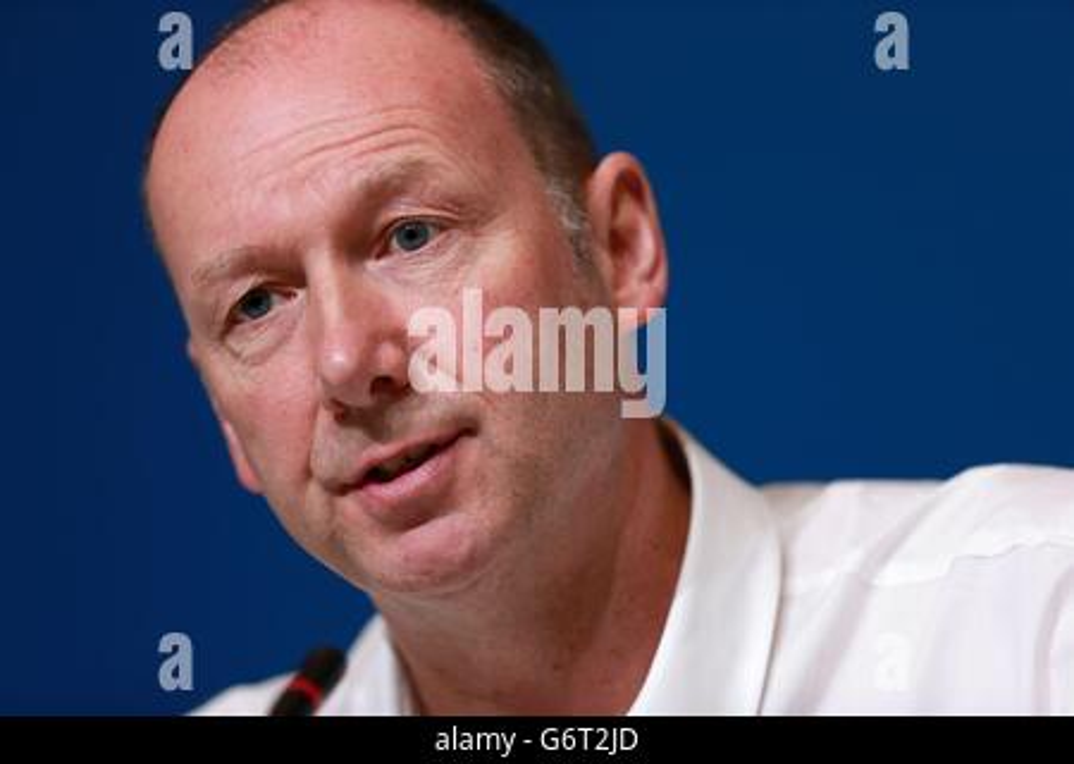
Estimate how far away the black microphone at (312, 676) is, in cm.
150.4
